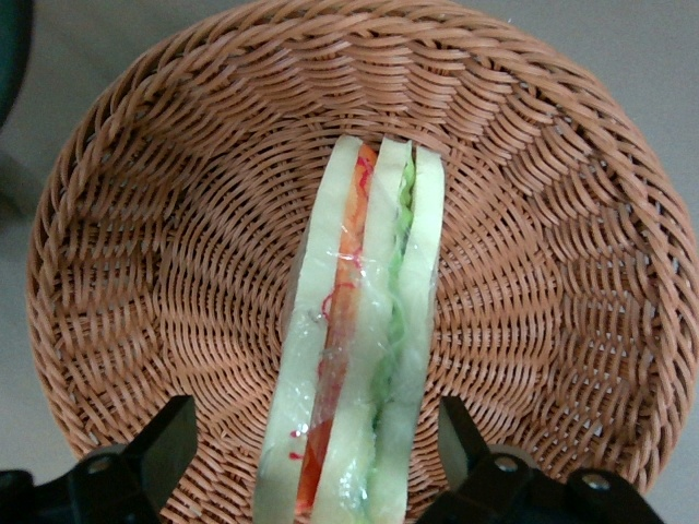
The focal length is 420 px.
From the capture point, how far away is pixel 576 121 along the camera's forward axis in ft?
0.500

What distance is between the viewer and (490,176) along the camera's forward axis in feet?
0.656

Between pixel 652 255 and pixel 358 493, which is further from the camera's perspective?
pixel 652 255

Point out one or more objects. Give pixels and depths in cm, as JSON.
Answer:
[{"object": "sandwich", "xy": [365, 360], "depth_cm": 13.9}]

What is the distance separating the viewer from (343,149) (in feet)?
0.592

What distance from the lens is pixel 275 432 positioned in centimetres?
13.0

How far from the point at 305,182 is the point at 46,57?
0.495 ft

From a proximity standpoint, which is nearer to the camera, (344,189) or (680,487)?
(344,189)

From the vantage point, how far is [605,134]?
0.494ft

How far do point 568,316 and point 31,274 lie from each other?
9.99 inches

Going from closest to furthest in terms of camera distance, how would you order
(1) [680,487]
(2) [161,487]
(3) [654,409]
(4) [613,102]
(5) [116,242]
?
(2) [161,487] < (4) [613,102] < (3) [654,409] < (5) [116,242] < (1) [680,487]

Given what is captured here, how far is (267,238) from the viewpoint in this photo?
0.216 m

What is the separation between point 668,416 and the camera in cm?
17.5

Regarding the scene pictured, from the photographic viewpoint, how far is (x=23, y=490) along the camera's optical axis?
98 millimetres

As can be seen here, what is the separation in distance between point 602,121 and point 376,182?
0.084 metres

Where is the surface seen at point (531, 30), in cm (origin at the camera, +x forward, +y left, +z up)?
(19.5, -8.3, 11.0)

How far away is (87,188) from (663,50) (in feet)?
0.867

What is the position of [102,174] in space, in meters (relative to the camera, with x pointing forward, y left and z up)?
(0.182, 0.108, 0.041)
